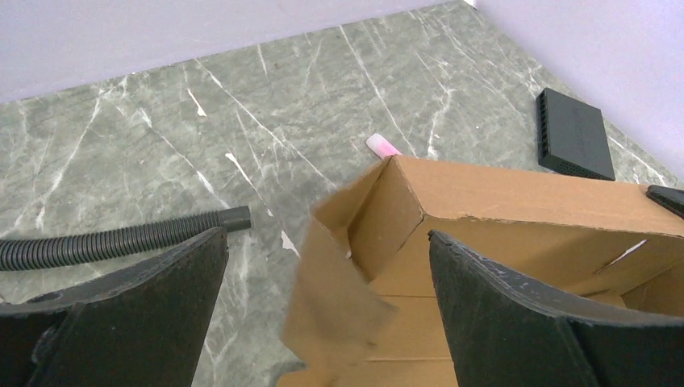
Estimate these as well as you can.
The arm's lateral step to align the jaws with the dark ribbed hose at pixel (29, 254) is 24.3 centimeters to the left.
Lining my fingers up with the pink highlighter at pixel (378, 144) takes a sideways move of 5.0 centimeters to the right.
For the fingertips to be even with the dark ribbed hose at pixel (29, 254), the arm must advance 5.4 centimeters.
